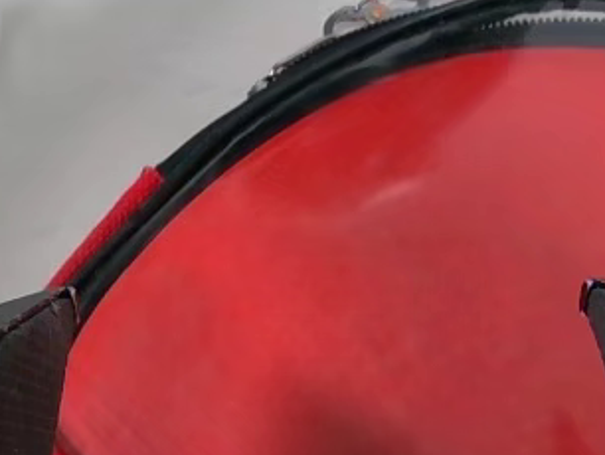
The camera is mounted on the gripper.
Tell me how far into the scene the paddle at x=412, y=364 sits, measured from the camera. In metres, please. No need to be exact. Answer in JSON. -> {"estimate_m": 0.14}
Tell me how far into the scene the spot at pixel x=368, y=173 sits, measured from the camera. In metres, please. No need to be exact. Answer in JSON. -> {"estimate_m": 0.17}
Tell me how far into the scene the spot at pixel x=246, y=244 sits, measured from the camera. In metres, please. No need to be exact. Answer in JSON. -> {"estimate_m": 0.16}
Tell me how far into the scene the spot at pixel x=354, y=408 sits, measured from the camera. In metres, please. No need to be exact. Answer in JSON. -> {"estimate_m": 0.14}
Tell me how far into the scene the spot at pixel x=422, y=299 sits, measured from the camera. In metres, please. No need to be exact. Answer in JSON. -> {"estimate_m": 0.14}
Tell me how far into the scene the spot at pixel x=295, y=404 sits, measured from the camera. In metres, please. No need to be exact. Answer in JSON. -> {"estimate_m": 0.14}
